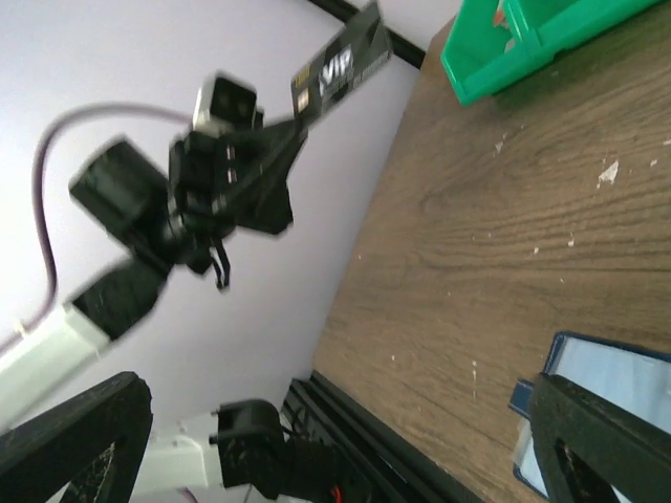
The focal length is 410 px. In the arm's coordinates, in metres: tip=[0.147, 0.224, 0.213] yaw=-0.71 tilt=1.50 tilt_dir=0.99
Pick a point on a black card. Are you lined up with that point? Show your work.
Black card: at (341, 68)
Spot straight below the gripper: right of the picture
Error right in the picture ≈ 0.032 m (measured in the arm's xy plane; from this camera angle, the point appears left of the landing spot)
Error up in the picture ≈ 0.216 m
Picture right, in the arm's axes = (cos(yaw), sin(yaw)) = (cos(-0.71), sin(-0.71)) = (0.758, -0.652)
Picture up, in the arm's axes = (-sin(yaw), cos(yaw)) = (0.652, 0.758)
Move = error right * picture right + error up * picture up = 0.032 * (0.758, -0.652) + 0.216 * (0.652, 0.758) = (0.165, 0.143) m
Target = tip + move = (0.147, 0.224) + (0.165, 0.143) = (0.312, 0.367) m
Length of the move = sqrt(0.165^2 + 0.143^2) = 0.218 m
Lined up (within 0.02 m)? 0.218 >= 0.02, so no
